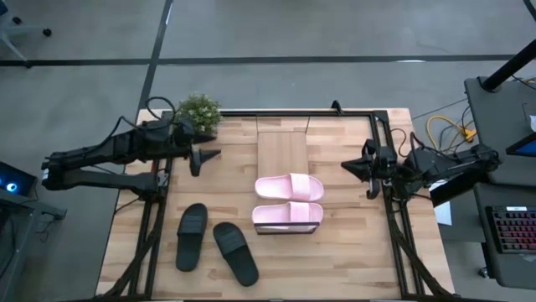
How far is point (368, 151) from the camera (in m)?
0.81
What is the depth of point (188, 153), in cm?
74.3
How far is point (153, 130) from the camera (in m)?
0.64
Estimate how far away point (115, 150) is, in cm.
66.2
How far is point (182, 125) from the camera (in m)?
0.70
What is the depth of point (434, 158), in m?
0.68
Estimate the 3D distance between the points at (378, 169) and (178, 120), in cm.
56.2
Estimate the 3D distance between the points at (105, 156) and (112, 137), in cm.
5.3
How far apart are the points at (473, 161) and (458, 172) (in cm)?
10.2
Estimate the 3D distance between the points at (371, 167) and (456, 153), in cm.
25.3
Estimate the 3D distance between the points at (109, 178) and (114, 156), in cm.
22.4
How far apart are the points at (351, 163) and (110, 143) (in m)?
0.65
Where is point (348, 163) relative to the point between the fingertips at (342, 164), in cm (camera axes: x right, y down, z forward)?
1.8, -0.3, -0.5
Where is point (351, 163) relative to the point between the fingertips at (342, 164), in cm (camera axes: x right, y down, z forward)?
2.5, -0.3, -0.5
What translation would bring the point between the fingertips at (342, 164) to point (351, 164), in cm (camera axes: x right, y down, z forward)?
2.3, 0.2, -1.3
